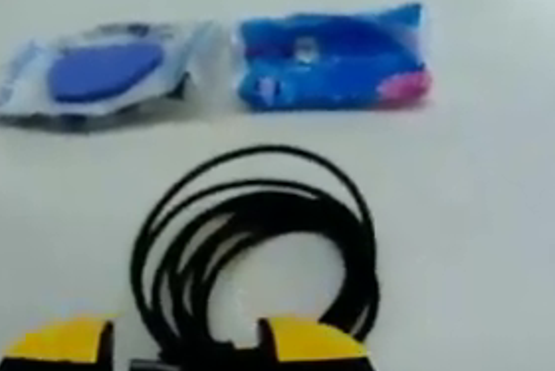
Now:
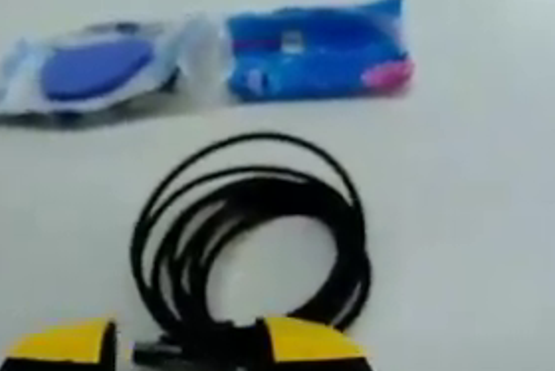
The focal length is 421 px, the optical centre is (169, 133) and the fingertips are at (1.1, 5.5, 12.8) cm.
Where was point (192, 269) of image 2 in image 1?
[194, 286]
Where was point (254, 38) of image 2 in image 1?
[268, 45]
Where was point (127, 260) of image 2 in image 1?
[127, 276]
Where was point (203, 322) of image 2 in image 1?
[202, 342]
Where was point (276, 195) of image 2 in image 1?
[283, 210]
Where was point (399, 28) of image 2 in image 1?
[416, 38]
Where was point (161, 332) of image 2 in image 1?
[160, 349]
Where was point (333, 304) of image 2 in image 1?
[341, 325]
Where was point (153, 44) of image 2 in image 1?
[163, 48]
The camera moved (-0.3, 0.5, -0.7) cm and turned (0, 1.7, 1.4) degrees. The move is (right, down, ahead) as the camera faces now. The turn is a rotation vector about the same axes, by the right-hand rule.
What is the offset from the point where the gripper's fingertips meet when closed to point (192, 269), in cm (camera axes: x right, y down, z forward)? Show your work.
In image 1: (194, 286)
Lens distortion: too large to triangulate
Estimated depth ~ 19.2 cm
Right of the camera ~ 1.1 cm
Down from the camera ~ 6.5 cm
From the fingertips = (right, down, depth) - fingertips = (1.1, 6.5, 19.2) - (1.1, 5.5, 12.8) = (0.0, 1.0, 6.4) cm
Between the fingers? no
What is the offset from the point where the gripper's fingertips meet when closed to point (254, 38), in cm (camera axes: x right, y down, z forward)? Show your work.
In image 1: (268, 45)
Lens distortion: small
Without the rotation = (268, 45) rotated by (0, -1.7, -1.4) degrees = (253, 43)
Disparity in y = 43 - 38 = 5 px, too small to triangulate
Estimated depth ~ 28.8 cm
Right of the camera ~ 6.0 cm
Down from the camera ~ -6.7 cm
From the fingertips = (right, down, depth) - fingertips = (6.0, -6.7, 28.8) - (1.1, 5.5, 12.8) = (4.9, -12.2, 16.0) cm
Between the fingers? no
